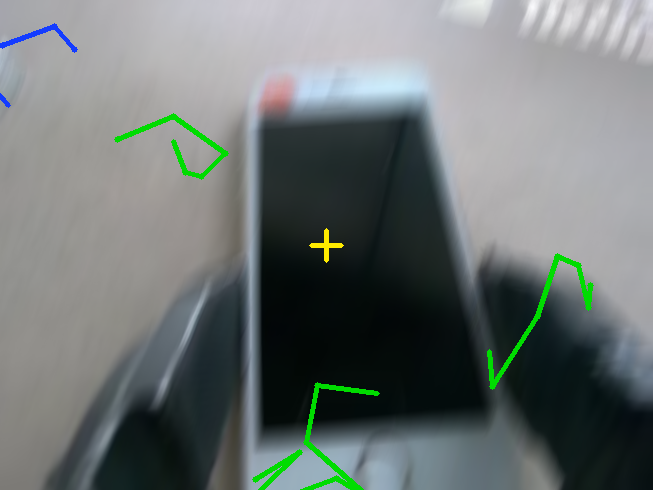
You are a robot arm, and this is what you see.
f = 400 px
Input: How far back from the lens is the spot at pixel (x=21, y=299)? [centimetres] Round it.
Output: 10 centimeters
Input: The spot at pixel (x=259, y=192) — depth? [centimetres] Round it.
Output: 11 centimeters
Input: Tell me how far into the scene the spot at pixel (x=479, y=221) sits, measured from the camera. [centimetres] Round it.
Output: 12 centimeters
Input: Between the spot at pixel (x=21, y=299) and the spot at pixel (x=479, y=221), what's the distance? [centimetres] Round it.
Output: 13 centimeters
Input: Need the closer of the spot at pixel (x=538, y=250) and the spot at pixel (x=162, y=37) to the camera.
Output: the spot at pixel (x=538, y=250)
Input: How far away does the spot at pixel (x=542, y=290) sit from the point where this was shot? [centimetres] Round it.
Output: 7 centimeters
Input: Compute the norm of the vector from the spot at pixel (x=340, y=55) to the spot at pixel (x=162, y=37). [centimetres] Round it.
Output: 7 centimeters
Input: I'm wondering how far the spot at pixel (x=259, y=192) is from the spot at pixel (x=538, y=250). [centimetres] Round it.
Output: 8 centimeters
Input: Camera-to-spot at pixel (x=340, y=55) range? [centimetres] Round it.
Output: 16 centimeters
